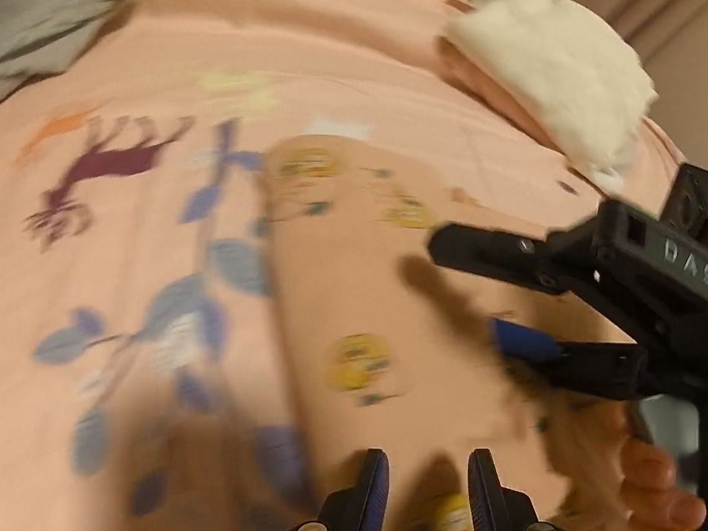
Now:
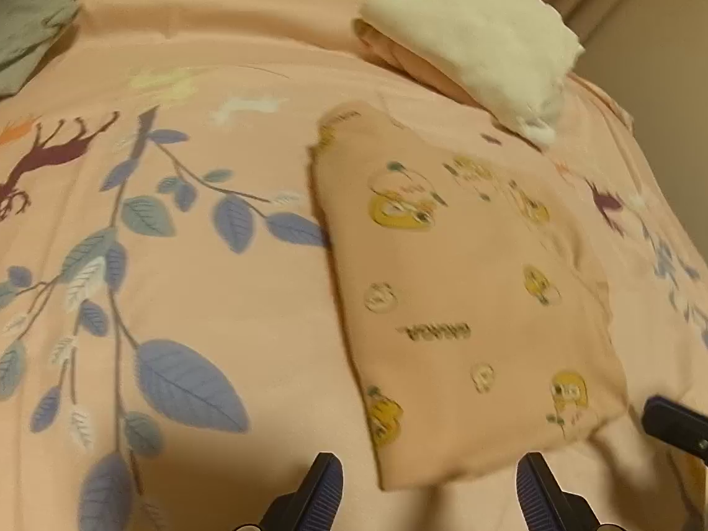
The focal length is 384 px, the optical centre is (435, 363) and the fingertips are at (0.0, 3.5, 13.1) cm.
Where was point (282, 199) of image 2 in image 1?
[385, 259]
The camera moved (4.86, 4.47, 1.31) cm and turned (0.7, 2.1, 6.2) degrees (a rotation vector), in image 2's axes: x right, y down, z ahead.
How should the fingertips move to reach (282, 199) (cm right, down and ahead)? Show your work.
Same point in image 1: (385, 259)
Lens distortion: too large to triangulate
Depth ≈ 19.8 cm
Right of the camera ≈ -9.0 cm
Down from the camera ≈ -9.6 cm
From the fingertips = (right, down, depth) − fingertips = (-9.0, -9.6, 19.8) − (0.0, 3.5, 13.1) = (-9.0, -13.1, 6.7) cm
Would the fingertips close on that exact spot? no
